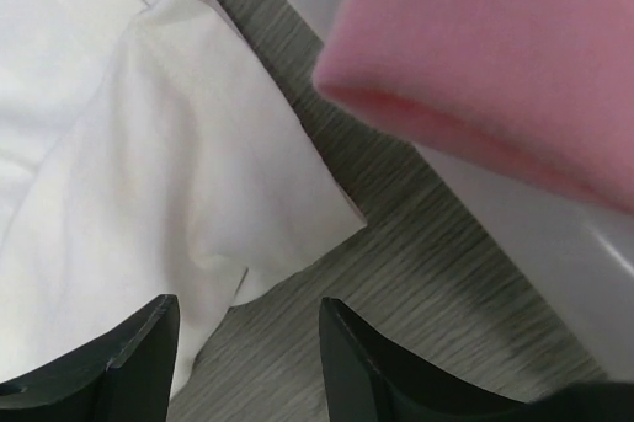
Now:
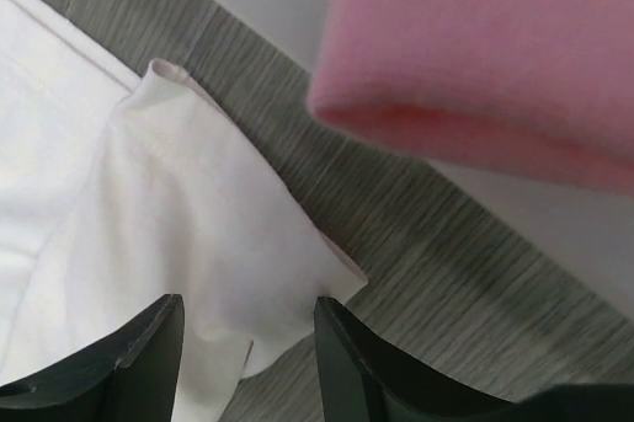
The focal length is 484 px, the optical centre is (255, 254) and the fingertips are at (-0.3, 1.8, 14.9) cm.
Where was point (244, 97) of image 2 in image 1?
[265, 25]
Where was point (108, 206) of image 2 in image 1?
[116, 122]
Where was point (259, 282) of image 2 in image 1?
[260, 213]
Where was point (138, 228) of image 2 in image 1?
[144, 148]
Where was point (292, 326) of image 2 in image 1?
[288, 260]
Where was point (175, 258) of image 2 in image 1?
[179, 182]
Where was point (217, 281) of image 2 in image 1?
[219, 207]
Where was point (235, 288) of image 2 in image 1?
[237, 216]
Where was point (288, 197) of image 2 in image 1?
[300, 132]
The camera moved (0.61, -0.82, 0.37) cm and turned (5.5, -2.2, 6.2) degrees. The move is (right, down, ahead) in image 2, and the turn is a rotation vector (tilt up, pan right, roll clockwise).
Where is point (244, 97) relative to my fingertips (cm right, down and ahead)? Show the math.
Match in image 1: (265, 25)
Lens distortion: small, but the shift is too small to rely on once the turn is undone
Estimated depth ≈ 16.5 cm
Right of the camera = (x - centre x) × depth / focal length = (244 - 255) × 16.5 / 484 = -0.4 cm
Down from the camera = (y - centre y) × depth / focal length = (97 - 254) × 16.5 / 484 = -5.4 cm
Offset = (right, down, depth) - fingertips = (-0.4, -5.4, 16.5) - (-0.3, 1.8, 14.9) = (-0.1, -7.2, 1.6) cm
If I closed now, would that point be between the fingertips? no
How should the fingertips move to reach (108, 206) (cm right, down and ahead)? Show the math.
Match in image 1: (116, 122)
Lens distortion: small
With the camera's turn undone = (116, 122) rotated by (-5.5, 2.2, -6.2) degrees = (128, 186)
Shift in x = 128 - 108 = 20 px
Pixels from centre = 128 - 255 = -127 px
Depth = (focal length × move right - pixels from centre × move ahead) / shift = (484 × 0.61 - (-127) × 0.37) / 20 = (295.24 - (-46.99)) / 20 = 342.23 / 20 = 17.1 cm
Right of the camera = (x - centre x) × depth / focal length = (108 - 255) × 17.1 / 484 = -5.2 cm
Down from the camera = (y - centre y) × depth / focal length = (206 - 254) × 17.1 / 484 = -1.7 cm
Offset = (right, down, depth) - fingertips = (-5.2, -1.7, 17.1) - (-0.3, 1.8, 14.9) = (-4.9, -3.5, 2.2) cm
If I closed now, would that point be between the fingertips? no
